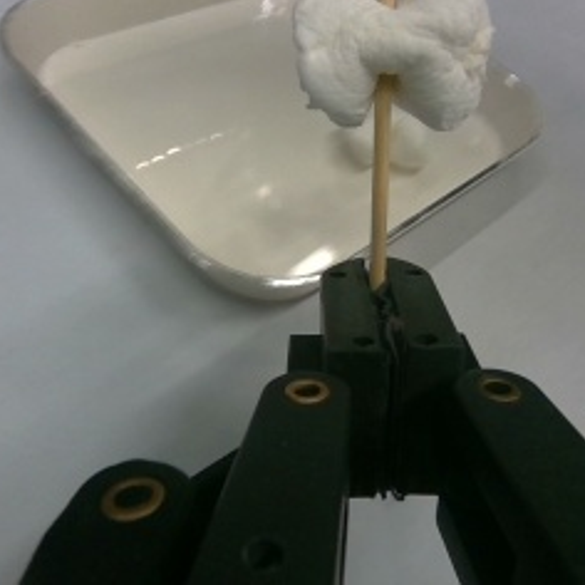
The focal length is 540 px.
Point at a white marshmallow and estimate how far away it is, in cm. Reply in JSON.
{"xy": [395, 48], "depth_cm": 10.2}
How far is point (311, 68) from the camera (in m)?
0.108
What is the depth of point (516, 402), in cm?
7.1
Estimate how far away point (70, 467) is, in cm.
11.9
